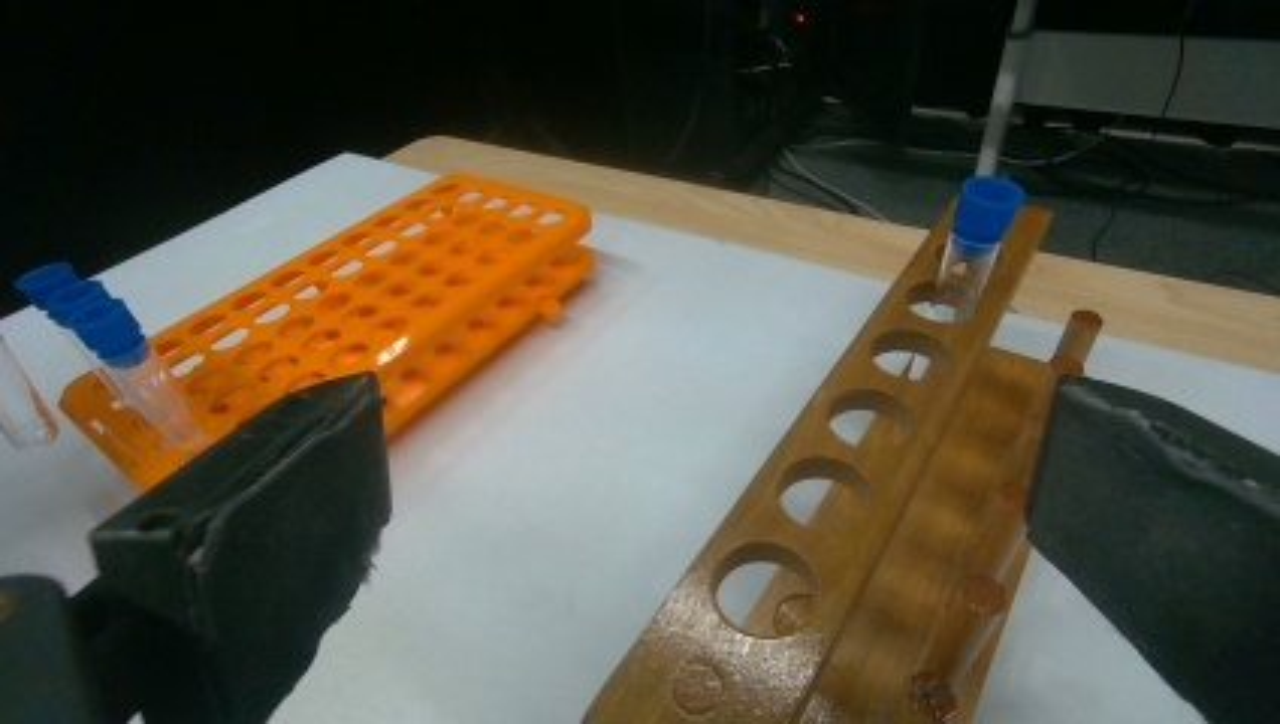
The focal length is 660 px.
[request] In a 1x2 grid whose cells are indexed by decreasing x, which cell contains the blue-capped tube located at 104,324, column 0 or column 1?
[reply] Column 1.
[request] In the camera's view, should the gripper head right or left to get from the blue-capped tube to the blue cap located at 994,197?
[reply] Right.
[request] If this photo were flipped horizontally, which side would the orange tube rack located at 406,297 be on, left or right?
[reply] Right.
